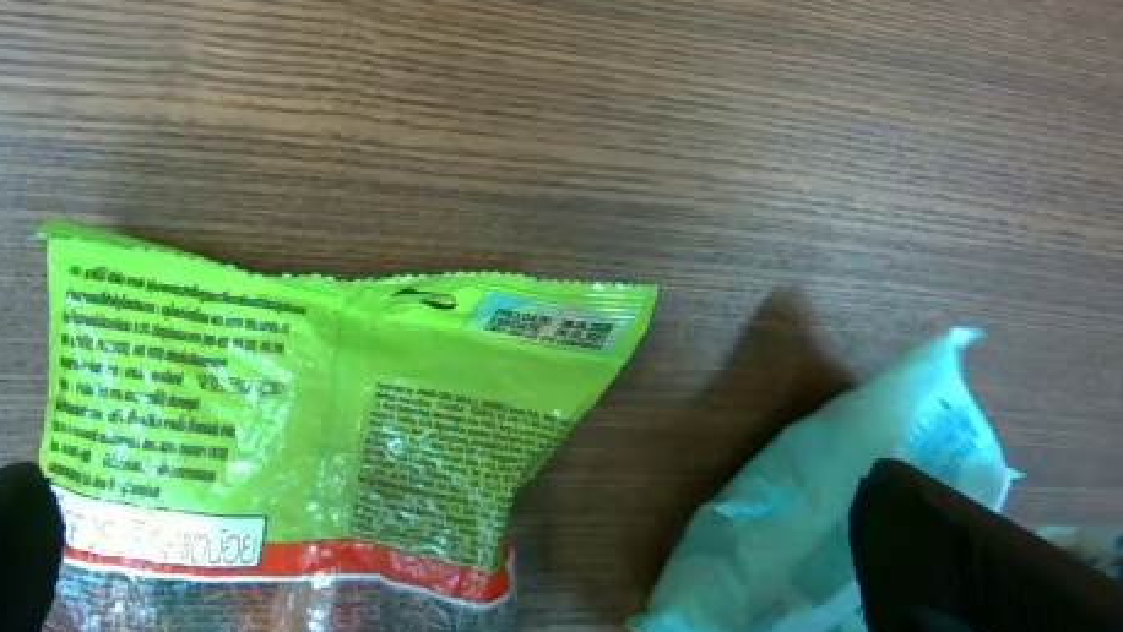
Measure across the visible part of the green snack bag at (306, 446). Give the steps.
True span: about 11.8 cm
Edge pixels: (43, 441), (550, 452)
Span in pixels = sqrt((550 - 43)^2 + (452 - 441)^2) = 507 px
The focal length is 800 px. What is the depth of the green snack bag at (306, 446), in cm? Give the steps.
Distance = focal length * true span / span in pixels = 800 * 11.8 / 507 = 18.6 cm
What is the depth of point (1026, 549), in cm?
7.0
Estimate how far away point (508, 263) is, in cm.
22.2
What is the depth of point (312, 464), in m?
0.179
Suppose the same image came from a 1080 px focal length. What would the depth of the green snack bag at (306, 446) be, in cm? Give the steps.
Distance = focal length * true span / span in pixels = 1080 * 11.8 / 507 = 25.1 cm
